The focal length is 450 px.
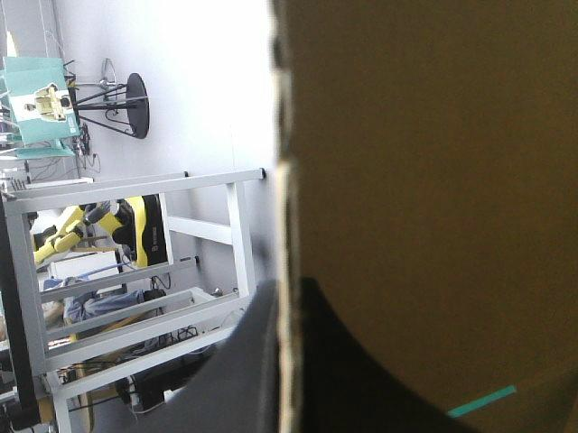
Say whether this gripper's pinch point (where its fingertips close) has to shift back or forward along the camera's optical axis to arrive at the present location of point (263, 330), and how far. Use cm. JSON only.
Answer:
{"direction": "back", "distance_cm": 3.1}

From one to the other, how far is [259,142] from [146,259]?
172.2cm

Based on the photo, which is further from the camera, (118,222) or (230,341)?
(118,222)

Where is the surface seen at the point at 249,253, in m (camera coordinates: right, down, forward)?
(-0.169, 0.272, 2.047)

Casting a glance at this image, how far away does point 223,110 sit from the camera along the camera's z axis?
7.625 ft

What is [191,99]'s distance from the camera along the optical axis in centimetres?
263.7

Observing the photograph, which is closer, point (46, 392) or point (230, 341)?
point (230, 341)

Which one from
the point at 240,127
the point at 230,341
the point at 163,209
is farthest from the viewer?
the point at 163,209

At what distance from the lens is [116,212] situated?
11.558 feet

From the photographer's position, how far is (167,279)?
129.70 inches

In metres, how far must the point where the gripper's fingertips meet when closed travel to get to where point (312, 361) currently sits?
0.041

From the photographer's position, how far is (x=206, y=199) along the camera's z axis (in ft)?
8.742

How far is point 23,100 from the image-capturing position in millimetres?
3102

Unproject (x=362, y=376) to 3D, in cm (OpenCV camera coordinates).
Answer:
(1.2, 3.0, 7.3)

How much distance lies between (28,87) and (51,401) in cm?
229.0

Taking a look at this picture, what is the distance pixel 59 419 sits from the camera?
1632 millimetres

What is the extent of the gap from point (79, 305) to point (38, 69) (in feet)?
5.406

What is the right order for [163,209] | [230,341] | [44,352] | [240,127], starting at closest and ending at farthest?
1. [230,341]
2. [44,352]
3. [240,127]
4. [163,209]

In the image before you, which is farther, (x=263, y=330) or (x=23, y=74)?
(x=23, y=74)

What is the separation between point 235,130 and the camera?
7.345 ft

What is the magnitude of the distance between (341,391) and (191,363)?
7.219ft

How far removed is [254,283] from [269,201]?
15.17 inches

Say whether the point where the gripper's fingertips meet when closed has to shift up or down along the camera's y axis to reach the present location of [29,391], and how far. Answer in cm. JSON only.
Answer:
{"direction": "down", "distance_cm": 64.6}

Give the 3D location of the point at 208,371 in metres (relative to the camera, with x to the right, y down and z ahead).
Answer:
(-0.013, 0.030, 0.076)

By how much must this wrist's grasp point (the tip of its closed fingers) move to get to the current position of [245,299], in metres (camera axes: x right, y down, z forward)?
(-0.191, 0.451, 1.925)

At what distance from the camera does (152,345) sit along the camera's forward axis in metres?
2.190

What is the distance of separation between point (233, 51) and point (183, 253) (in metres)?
1.472
